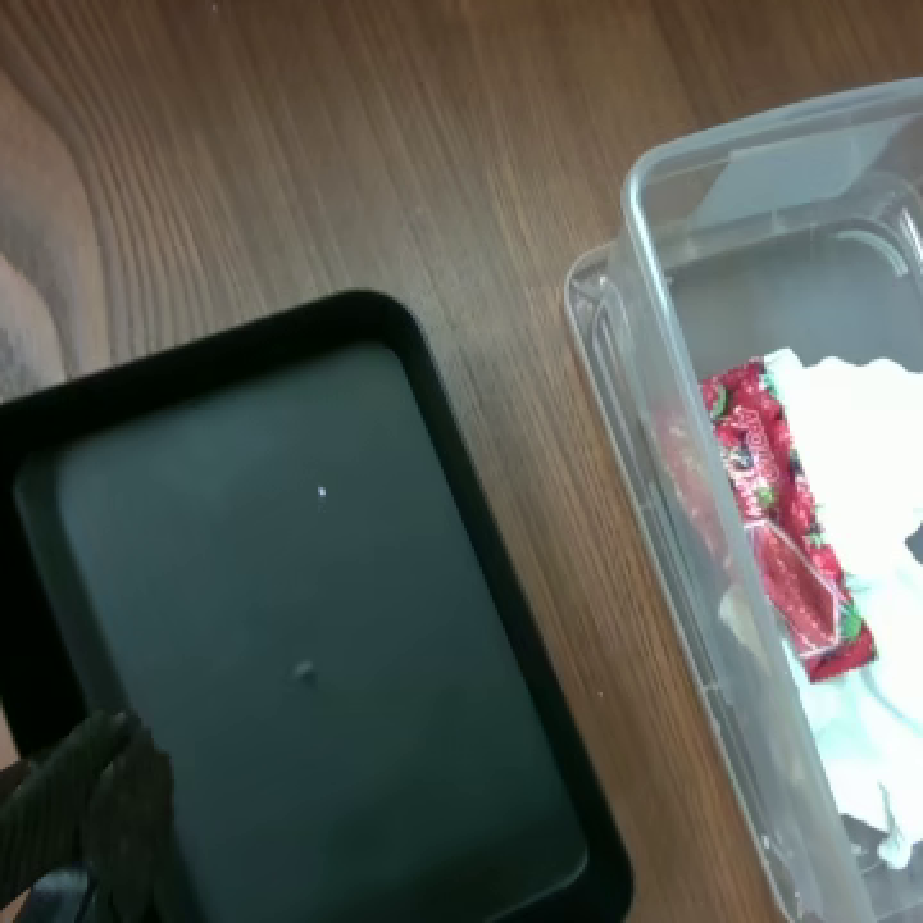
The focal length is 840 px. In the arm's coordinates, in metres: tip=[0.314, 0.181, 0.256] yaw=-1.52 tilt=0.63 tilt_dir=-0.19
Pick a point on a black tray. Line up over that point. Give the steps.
Black tray: pixel (232, 555)
Going straight down, the gripper lands at: (455, 634)
Error right in the image: about -0.094 m
Error up in the image: about 0.033 m
Image right, in the arm's axes = (cos(yaw), sin(yaw)) = (cos(-1.52), sin(-1.52)) = (0.051, -0.999)
Image up, in the arm's axes = (-sin(yaw), cos(yaw)) = (0.999, 0.051)
Move = error right * image right + error up * image up = -0.094 * (0.051, -0.999) + 0.033 * (0.999, 0.051) = (0.028, 0.096) m
Goal = tip + move = (0.314, 0.181) + (0.028, 0.096) = (0.342, 0.277) m
Length of the move = sqrt(0.028^2 + 0.096^2) = 0.100 m
Already lined up (within 0.02 m)? 0.100 >= 0.02, so no
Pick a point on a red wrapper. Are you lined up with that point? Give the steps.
Red wrapper: pixel (806, 590)
Going straight down, the gripper lands at: (455, 634)
Error right in the image: about 0.141 m
Error up in the image: about 0.020 m
Image right, in the arm's axes = (cos(yaw), sin(yaw)) = (cos(-1.52), sin(-1.52)) = (0.051, -0.999)
Image up, in the arm's axes = (-sin(yaw), cos(yaw)) = (0.999, 0.051)
Move = error right * image right + error up * image up = 0.141 * (0.051, -0.999) + 0.020 * (0.999, 0.051) = (0.027, -0.140) m
Goal = tip + move = (0.314, 0.181) + (0.027, -0.140) = (0.341, 0.041) m
Length of the move = sqrt(0.027^2 + (-0.140)^2) = 0.143 m
Lined up (within 0.02 m)? 0.143 >= 0.02, so no
